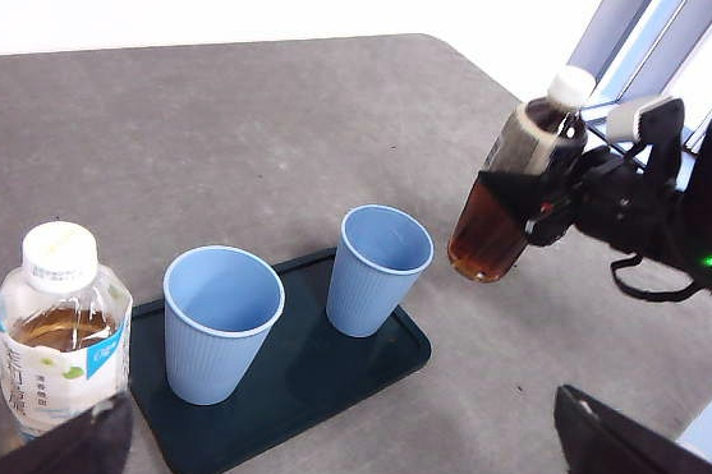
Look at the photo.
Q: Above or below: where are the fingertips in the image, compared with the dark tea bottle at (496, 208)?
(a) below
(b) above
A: a
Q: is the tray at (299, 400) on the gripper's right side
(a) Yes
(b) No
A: b
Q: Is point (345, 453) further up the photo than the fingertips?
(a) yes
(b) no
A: b
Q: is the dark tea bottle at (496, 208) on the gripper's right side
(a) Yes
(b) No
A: a
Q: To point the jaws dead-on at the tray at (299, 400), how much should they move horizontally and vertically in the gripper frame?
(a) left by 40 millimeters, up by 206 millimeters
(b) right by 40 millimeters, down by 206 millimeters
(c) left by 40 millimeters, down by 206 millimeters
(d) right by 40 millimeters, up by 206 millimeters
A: c
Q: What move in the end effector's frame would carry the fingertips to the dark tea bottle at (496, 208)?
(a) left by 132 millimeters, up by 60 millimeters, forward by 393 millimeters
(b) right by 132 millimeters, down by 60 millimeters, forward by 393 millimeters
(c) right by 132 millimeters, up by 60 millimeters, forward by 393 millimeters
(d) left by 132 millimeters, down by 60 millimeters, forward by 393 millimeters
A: b
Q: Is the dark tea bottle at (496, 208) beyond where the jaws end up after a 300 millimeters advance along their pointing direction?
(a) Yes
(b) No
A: a
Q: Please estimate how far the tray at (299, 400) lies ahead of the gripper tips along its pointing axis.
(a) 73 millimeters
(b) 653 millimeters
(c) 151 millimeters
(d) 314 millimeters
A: d
